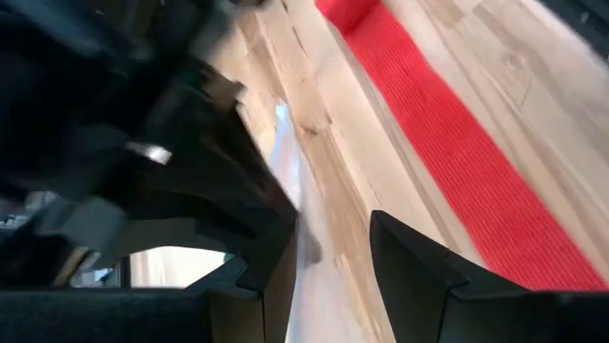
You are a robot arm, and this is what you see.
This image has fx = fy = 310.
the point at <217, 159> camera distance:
107 mm
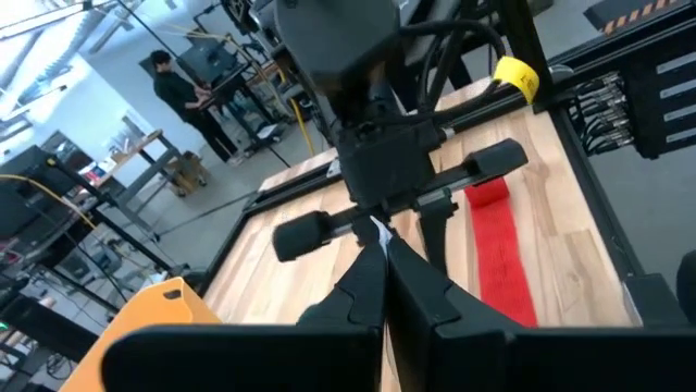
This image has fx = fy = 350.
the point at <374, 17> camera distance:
185 mm
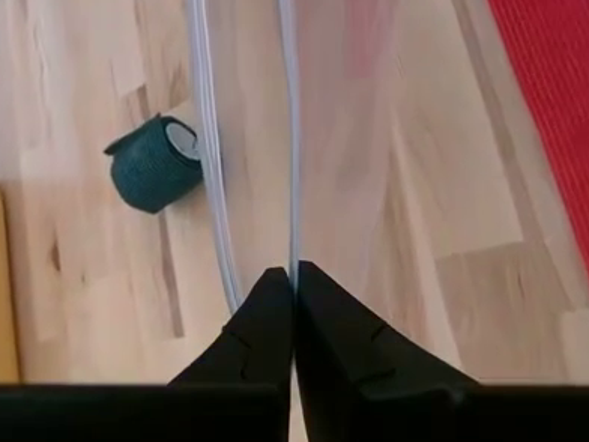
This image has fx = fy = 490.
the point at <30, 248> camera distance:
432 mm
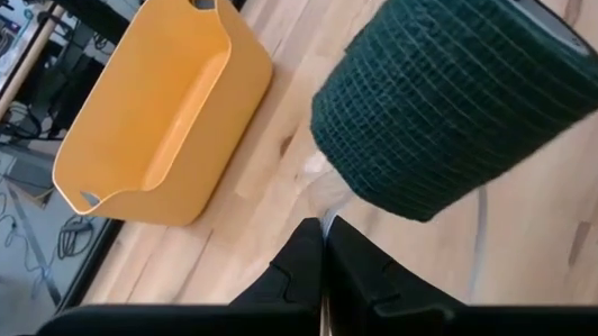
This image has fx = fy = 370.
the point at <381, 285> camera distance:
64 mm
